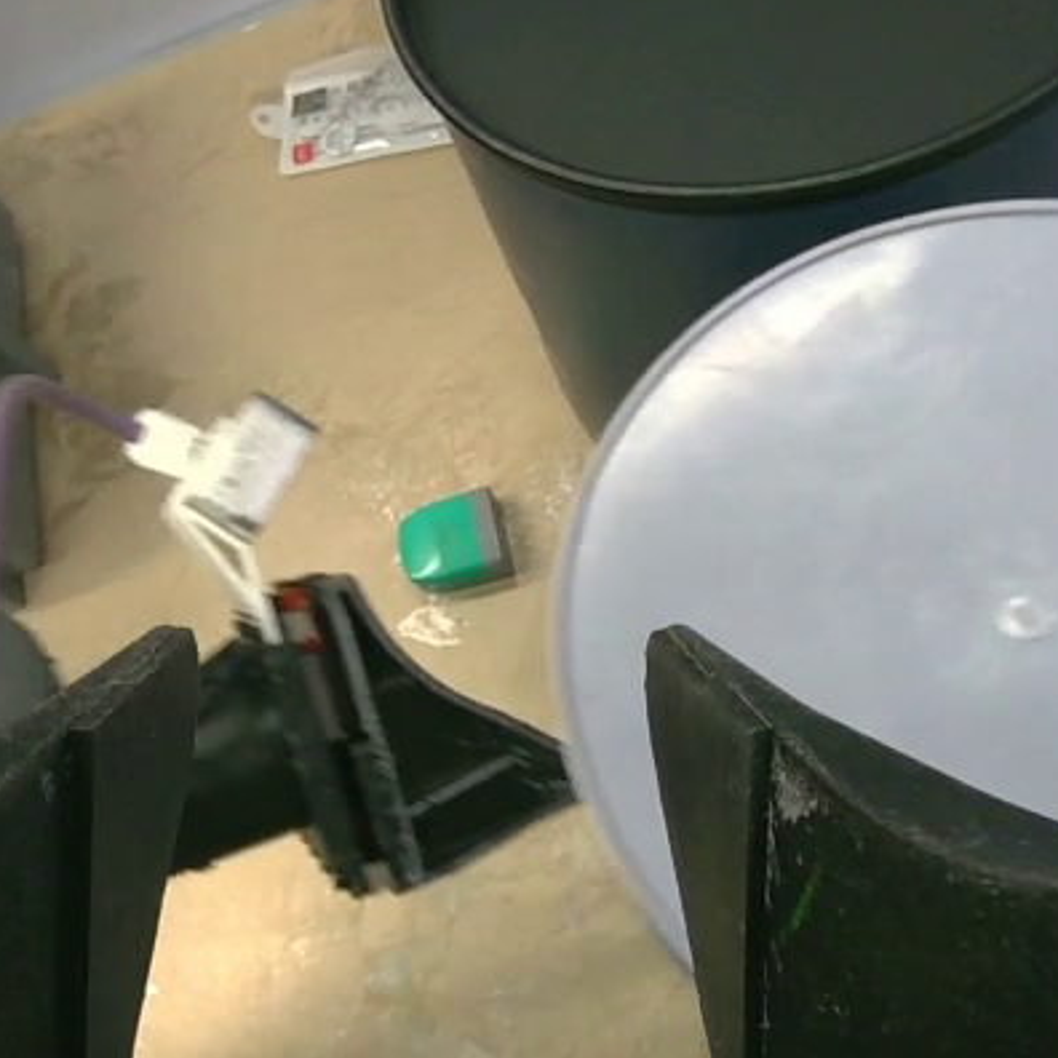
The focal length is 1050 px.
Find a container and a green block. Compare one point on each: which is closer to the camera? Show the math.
Container: at (936, 476), depth ≈ 23.3 cm
Green block: at (455, 535), depth ≈ 52.4 cm
Compare the depths: 23.3 < 52.4
Closer: container
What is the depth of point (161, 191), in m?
0.694
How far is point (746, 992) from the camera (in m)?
0.103
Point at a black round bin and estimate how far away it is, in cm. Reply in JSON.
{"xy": [693, 81], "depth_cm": 29.2}
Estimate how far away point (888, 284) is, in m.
0.254
